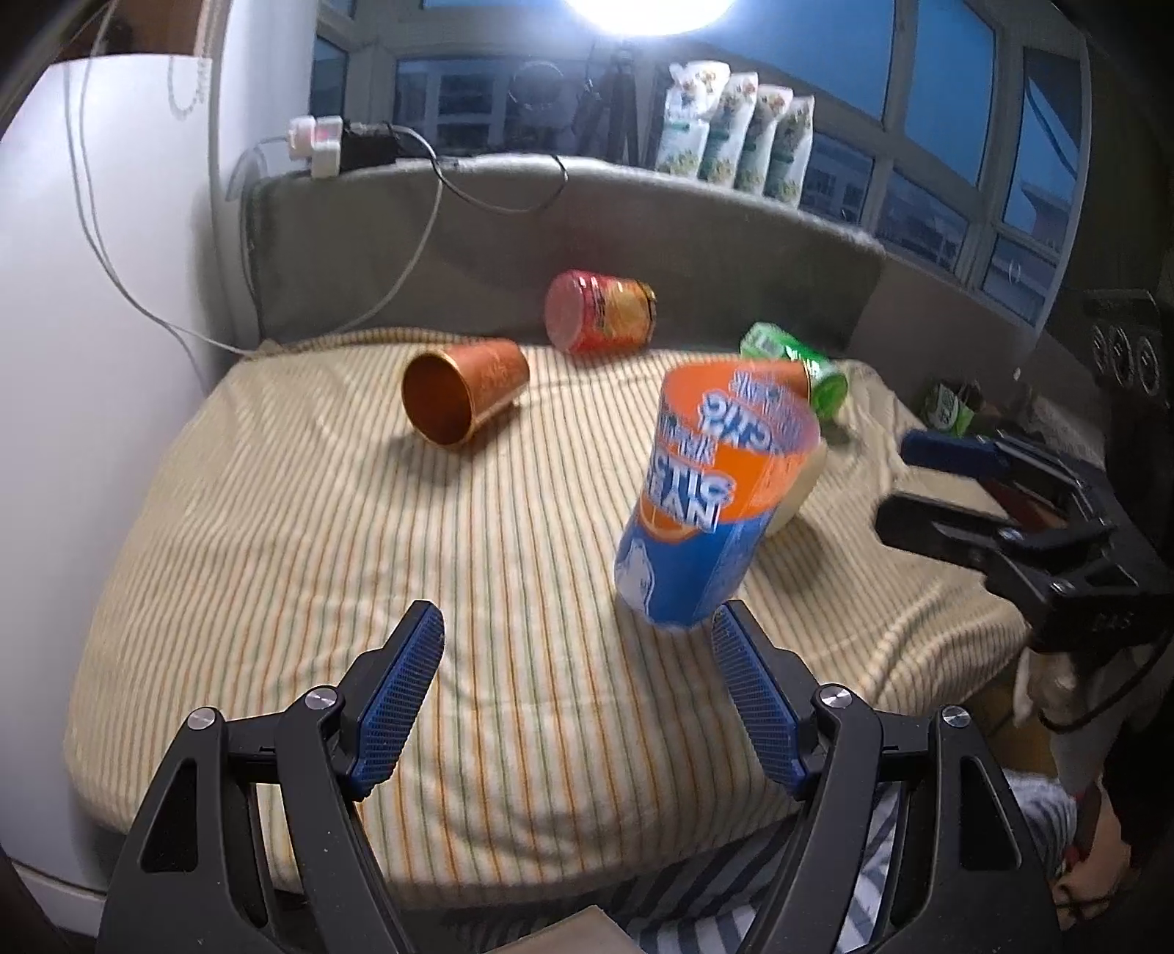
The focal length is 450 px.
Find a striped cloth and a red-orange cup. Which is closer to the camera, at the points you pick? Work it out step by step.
Striped cloth: at (577, 753), depth ~ 17.4 cm
Red-orange cup: at (478, 389), depth ~ 29.3 cm
Depths: 17.4 < 29.3
Closer: striped cloth
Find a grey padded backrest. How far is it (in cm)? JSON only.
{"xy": [727, 263], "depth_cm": 48.0}
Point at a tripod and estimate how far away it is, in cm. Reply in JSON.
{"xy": [621, 100], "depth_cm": 41.6}
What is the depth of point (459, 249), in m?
0.415
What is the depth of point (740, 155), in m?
0.529
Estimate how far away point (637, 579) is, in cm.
20.7
